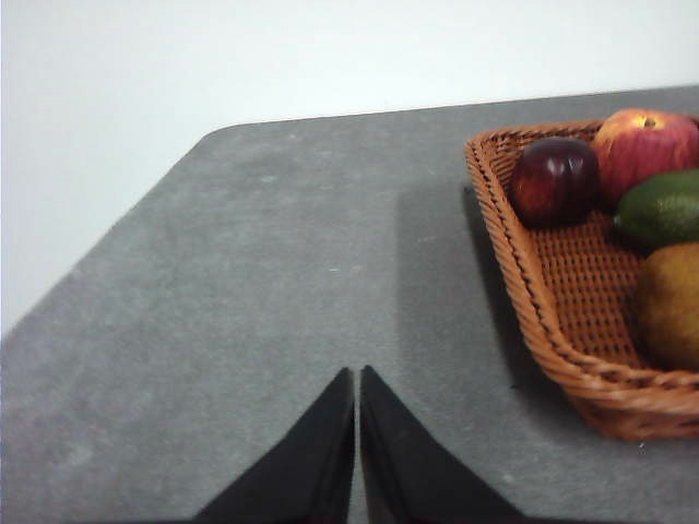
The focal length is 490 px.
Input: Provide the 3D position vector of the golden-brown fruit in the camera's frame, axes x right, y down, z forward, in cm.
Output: (14.8, 2.0, 23.8)
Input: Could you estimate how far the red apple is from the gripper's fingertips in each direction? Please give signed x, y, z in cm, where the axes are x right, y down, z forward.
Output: (19.5, -10.7, 21.4)
